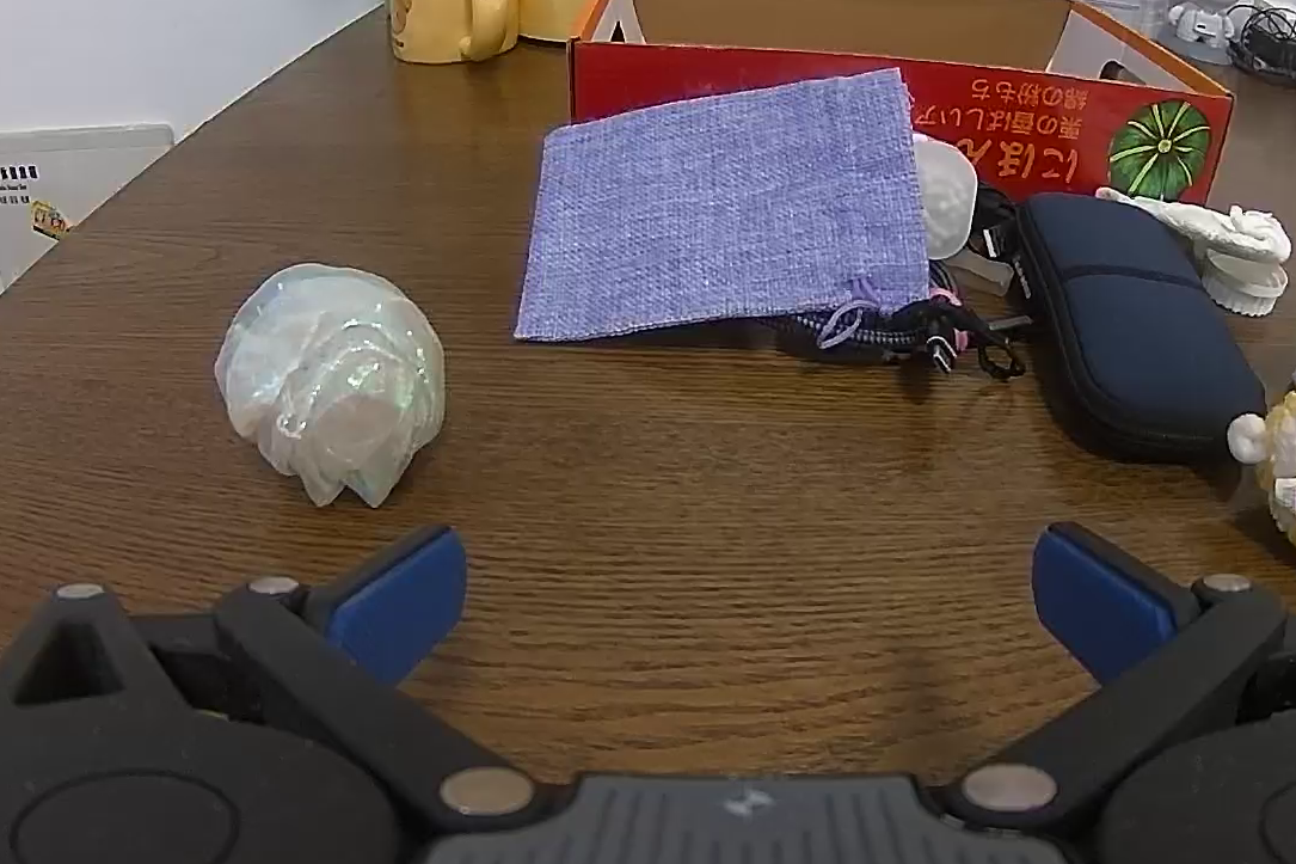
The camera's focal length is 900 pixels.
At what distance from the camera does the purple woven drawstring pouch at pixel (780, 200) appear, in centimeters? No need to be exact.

The purple woven drawstring pouch at pixel (780, 200) sits about 31cm away.

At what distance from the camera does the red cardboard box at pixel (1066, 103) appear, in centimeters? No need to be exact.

40cm.

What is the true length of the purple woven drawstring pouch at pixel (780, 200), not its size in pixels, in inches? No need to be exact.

around 6in

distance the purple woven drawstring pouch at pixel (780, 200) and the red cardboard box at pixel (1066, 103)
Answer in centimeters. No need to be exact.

18cm or so.

